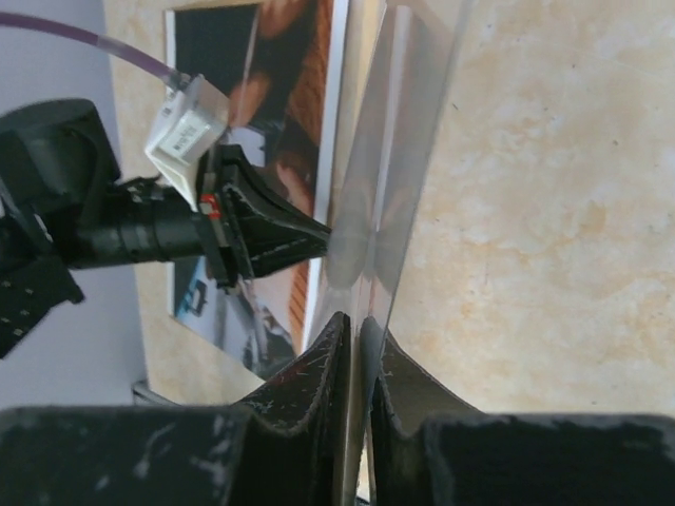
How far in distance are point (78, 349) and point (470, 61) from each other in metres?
0.729

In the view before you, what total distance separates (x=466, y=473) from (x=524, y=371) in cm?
32.0

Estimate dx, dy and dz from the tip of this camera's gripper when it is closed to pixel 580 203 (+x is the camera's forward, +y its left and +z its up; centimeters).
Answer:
(12.7, -14.7, 5.2)

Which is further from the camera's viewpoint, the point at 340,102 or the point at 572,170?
the point at 340,102

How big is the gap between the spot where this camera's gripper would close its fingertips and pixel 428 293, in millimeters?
225

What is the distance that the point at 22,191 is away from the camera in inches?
11.72

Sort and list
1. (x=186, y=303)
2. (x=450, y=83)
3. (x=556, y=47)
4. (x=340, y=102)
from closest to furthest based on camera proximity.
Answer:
(x=556, y=47)
(x=450, y=83)
(x=340, y=102)
(x=186, y=303)

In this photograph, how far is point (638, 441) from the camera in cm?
3.0

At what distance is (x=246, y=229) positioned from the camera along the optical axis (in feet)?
1.144

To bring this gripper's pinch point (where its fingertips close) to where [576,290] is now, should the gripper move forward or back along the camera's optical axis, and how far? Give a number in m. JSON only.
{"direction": "forward", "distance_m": 0.135}

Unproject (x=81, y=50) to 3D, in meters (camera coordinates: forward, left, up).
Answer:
(0.728, 0.393, 0.314)

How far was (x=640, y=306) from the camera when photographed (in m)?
0.259

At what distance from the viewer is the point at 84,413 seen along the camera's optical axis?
0.034 meters

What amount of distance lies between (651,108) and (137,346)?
2.670 feet

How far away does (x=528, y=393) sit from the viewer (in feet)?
1.034

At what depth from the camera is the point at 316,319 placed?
1.464 feet

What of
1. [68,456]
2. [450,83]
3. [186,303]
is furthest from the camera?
[186,303]

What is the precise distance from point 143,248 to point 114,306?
19.87 inches

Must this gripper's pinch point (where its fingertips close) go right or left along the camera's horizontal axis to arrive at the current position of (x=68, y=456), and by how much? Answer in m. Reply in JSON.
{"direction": "left", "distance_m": 0.025}

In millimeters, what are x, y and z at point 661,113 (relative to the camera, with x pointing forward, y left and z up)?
(241, -181, 78)

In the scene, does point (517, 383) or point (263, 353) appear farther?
point (263, 353)

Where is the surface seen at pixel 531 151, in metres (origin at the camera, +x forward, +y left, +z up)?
(0.294, -0.128, 0.067)

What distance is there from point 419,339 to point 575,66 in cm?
22.9

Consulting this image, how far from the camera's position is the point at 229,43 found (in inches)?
19.38

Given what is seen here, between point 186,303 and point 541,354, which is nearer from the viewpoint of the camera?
point 541,354

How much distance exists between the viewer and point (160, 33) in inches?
23.38

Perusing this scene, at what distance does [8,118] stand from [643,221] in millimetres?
390
